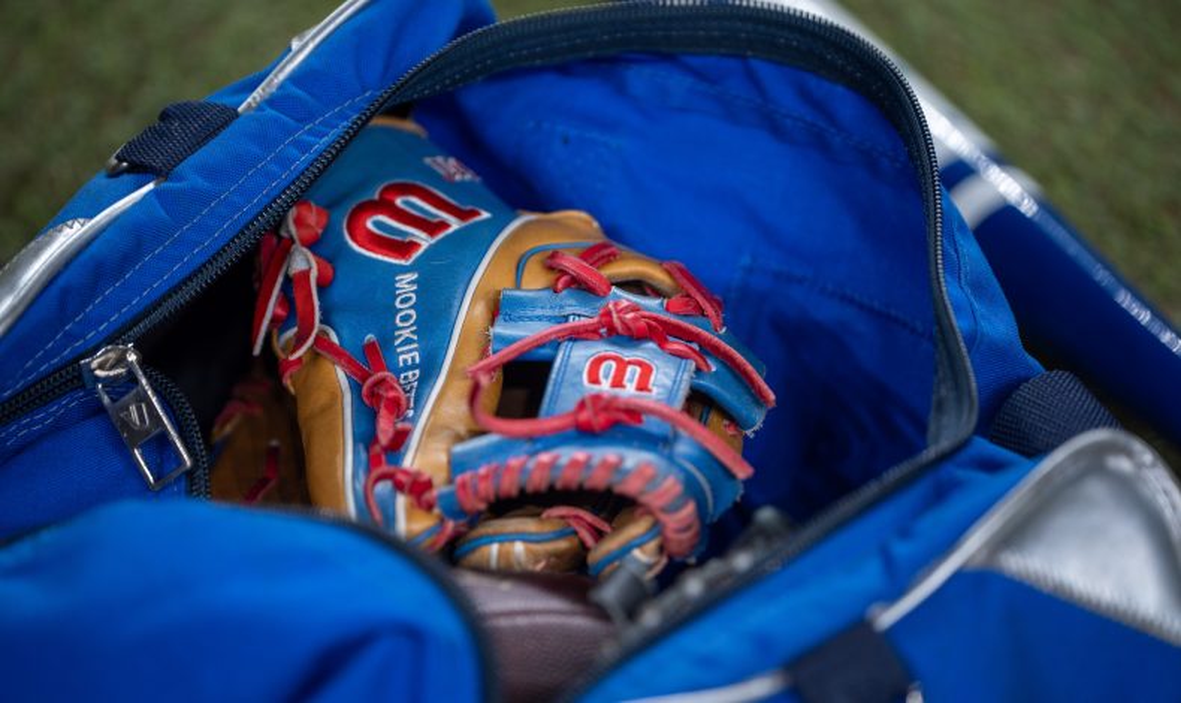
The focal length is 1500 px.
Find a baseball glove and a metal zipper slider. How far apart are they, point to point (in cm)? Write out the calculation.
Baseball glove: at (501, 370), depth ≈ 65.4 cm
Metal zipper slider: at (135, 409), depth ≈ 64.4 cm
Difference in the image plane ≈ 15.7 cm
Depth difference = 65.4 - 64.4 = 1.0 cm
Straight-line distance = √(difference in the image plane² + depth difference²) = √(15.7² + 1.0²) = 15.7 cm
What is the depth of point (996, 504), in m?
0.54
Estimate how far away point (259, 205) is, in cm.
64.8
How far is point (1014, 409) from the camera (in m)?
0.61
